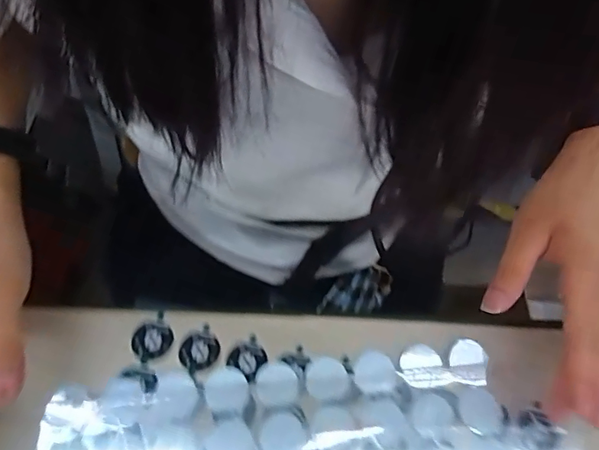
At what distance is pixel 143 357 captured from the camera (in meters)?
0.27

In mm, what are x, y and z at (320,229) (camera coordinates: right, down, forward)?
(15, 3, 348)

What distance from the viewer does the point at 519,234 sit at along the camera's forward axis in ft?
0.87

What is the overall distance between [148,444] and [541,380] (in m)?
0.23

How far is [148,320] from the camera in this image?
0.28 meters

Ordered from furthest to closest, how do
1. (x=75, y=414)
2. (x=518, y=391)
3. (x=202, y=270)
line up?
(x=202, y=270), (x=518, y=391), (x=75, y=414)

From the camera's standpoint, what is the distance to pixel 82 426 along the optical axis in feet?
0.82

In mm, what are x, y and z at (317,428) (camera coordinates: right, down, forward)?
(10, 116, 265)

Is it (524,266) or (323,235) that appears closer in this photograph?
(524,266)

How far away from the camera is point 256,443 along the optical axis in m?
0.26

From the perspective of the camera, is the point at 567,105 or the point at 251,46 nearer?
the point at 251,46

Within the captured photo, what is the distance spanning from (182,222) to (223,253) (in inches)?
1.72

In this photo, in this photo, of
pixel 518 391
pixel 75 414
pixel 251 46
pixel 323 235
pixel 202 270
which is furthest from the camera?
pixel 202 270

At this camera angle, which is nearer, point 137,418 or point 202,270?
point 137,418

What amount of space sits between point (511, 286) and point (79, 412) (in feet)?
0.81

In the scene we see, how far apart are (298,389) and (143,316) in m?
0.10

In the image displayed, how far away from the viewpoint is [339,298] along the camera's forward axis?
1.376 ft

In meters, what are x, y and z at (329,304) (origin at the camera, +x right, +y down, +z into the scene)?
(0.027, 0.072, 0.424)

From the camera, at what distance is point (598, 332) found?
0.24m

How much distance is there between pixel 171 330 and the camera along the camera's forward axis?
28.2 centimetres

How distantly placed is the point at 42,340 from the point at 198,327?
0.09 m

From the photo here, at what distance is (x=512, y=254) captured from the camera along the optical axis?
10.43 inches

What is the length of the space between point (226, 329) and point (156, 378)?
0.05 metres
